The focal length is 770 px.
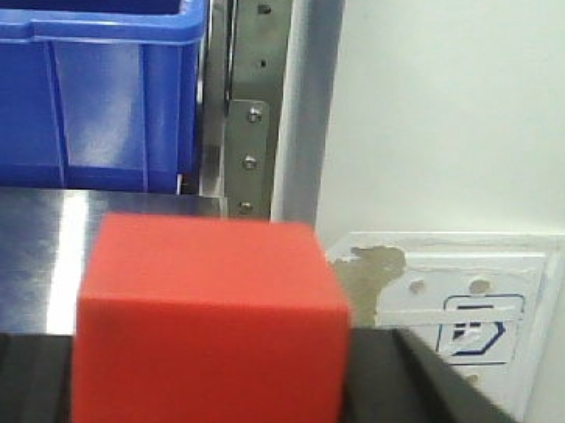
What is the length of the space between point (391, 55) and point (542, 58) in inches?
5.60

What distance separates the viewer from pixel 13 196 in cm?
55.4

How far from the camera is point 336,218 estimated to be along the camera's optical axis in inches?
32.80

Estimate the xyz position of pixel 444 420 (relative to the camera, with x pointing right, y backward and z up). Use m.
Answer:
(0.018, -0.093, -0.024)

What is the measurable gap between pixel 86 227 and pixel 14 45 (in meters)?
0.13

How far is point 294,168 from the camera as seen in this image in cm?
84.6

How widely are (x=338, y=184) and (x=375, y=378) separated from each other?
712mm

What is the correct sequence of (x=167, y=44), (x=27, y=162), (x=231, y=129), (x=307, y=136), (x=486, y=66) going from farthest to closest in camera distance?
(x=307, y=136), (x=486, y=66), (x=231, y=129), (x=27, y=162), (x=167, y=44)

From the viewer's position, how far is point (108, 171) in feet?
1.87

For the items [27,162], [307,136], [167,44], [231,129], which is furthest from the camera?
[307,136]

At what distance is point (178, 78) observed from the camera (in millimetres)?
523

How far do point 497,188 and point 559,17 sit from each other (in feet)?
0.61

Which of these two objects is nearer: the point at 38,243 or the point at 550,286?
the point at 38,243

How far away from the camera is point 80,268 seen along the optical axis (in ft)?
1.63

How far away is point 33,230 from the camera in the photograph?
518 mm

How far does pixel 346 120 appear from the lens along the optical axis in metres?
0.77

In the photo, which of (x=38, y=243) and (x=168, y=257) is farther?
(x=38, y=243)

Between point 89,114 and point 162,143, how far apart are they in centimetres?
5.7

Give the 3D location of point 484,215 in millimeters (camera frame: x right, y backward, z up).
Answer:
(213, -852, -3)

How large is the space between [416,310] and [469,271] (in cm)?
7.4

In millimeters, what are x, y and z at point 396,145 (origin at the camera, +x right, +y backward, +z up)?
(114, -792, 67)

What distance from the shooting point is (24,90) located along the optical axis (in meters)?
0.52

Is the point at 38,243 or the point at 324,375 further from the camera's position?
the point at 38,243
